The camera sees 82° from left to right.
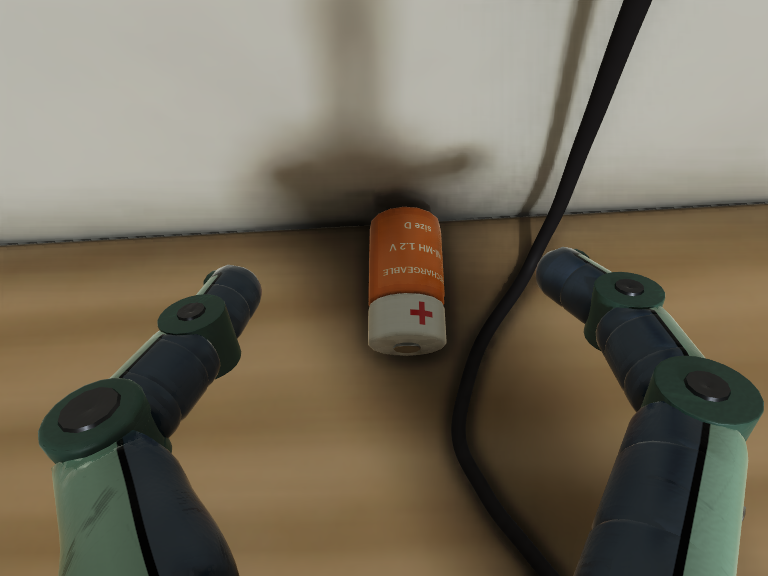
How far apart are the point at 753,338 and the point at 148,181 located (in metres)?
0.28

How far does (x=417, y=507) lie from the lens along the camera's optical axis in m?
0.18

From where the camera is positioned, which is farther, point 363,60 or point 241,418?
point 241,418

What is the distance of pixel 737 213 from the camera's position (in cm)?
21.8

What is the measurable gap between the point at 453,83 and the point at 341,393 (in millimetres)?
132

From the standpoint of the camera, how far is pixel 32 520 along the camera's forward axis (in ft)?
0.61

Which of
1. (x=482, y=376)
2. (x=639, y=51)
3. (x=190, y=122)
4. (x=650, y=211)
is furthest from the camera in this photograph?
(x=650, y=211)

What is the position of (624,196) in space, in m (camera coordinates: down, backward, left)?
(-0.044, -0.216, -0.117)

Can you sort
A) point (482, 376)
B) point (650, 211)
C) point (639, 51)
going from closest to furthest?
point (639, 51)
point (482, 376)
point (650, 211)

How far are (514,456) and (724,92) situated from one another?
15.6 cm

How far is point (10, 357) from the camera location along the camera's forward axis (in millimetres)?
216

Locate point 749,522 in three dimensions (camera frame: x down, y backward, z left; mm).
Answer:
(88, -167, -137)

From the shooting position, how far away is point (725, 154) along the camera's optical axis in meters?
0.19

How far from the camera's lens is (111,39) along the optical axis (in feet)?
0.45

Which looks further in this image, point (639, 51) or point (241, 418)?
point (241, 418)

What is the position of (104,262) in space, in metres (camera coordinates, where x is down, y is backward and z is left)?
(-0.013, -0.234, 0.147)

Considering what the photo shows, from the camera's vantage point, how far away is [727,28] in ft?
0.45

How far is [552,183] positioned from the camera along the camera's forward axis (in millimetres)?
206

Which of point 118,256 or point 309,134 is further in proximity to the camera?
point 118,256

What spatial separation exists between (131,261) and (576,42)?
223 mm

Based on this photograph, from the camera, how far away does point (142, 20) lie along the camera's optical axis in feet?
0.43

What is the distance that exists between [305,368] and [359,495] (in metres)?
0.06

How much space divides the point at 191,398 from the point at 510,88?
0.14 metres
